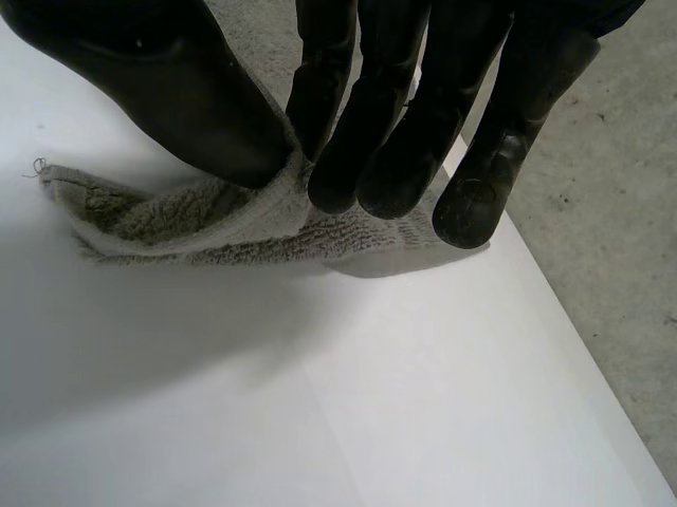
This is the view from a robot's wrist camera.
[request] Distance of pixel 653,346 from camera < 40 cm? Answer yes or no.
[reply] no
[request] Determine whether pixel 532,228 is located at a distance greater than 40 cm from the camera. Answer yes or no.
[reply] yes
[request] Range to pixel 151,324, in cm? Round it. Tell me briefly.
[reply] 13 cm.
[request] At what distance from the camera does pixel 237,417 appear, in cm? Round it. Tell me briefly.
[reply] 14 cm, roughly.
